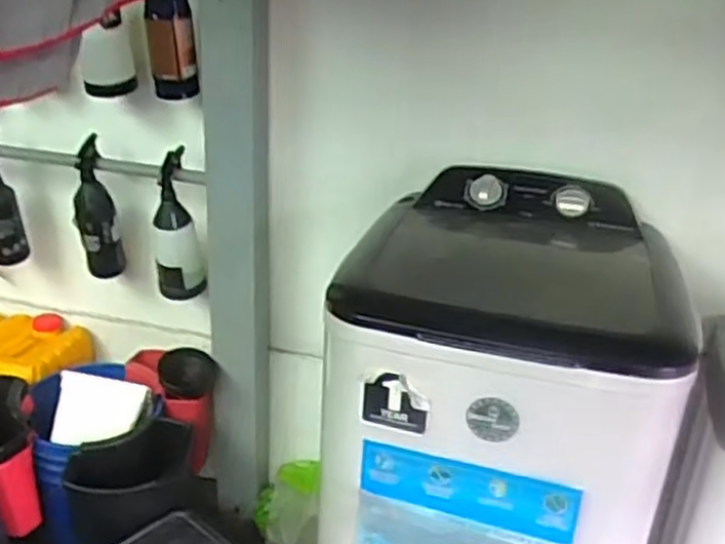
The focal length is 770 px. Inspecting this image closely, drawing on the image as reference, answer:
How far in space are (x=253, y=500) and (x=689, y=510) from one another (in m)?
0.979

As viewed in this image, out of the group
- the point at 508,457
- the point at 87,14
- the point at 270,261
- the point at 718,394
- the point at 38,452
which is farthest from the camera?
the point at 270,261

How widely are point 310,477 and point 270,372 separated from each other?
0.880ft

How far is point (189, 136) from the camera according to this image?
1.431 meters

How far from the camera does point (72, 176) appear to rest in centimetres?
157.0

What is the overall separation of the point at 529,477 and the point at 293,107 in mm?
653

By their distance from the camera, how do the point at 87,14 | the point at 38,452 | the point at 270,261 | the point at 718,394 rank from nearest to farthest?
the point at 87,14 < the point at 718,394 < the point at 38,452 < the point at 270,261

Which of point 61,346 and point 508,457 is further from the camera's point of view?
point 61,346

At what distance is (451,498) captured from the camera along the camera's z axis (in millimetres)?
1078

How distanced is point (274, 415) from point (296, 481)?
17.0cm

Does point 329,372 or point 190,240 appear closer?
point 329,372

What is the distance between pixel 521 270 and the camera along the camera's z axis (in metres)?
1.309

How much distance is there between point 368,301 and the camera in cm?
104.1

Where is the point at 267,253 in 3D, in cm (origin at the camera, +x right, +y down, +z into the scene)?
(-19.6, -3.9, 158.6)

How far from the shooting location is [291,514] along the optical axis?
177.6 cm

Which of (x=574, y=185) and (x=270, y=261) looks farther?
(x=270, y=261)

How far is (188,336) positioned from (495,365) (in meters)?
0.952

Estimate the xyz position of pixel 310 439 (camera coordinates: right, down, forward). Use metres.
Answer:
(-0.117, 0.376, 1.729)

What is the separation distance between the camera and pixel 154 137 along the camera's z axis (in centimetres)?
146.7

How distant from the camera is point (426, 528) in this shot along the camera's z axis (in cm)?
109.6

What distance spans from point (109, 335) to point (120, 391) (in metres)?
0.269

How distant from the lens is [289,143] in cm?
131.7

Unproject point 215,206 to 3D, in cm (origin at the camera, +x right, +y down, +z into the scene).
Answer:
(-28.4, -12.6, 148.9)
